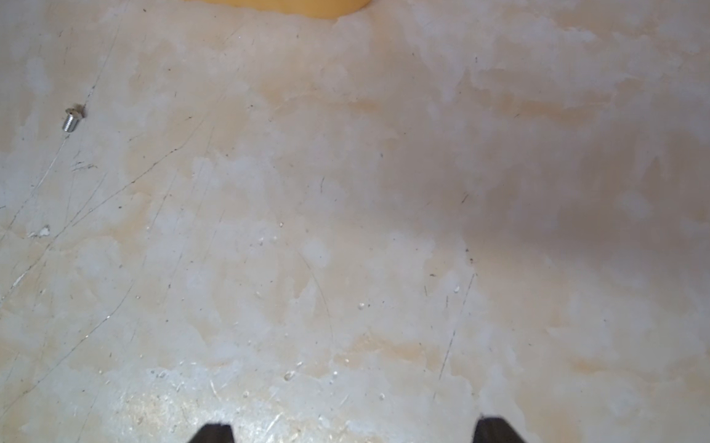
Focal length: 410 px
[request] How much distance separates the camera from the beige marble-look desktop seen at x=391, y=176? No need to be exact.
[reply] ~0.24 m.
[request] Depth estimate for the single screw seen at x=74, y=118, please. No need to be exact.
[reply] ~0.25 m.
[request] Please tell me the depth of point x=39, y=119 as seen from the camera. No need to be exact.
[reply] ~0.26 m.
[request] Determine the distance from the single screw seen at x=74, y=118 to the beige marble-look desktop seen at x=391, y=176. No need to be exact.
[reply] ~0.20 m.
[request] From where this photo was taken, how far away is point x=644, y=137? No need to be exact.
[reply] ~0.23 m.
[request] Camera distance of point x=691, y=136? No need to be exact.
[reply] ~0.23 m.
